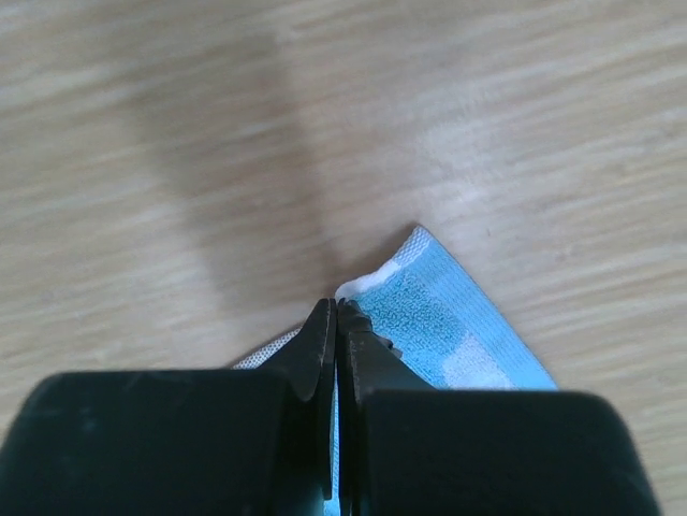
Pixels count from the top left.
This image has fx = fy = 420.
(1) Estimate the camera's range to the surface at <500, 218>.
Solution: 5.7 in.
(2) is the surface at <554, 70> further away than 2 in from cam
True or false?
Solution: True.
(3) Which of the surface at <102, 363> and the surface at <435, 79> is the camera farther from?
Solution: The surface at <102, 363>.
(4) So how far is the surface at <435, 79> from the surface at <258, 88>?
Solution: 2.1 in.
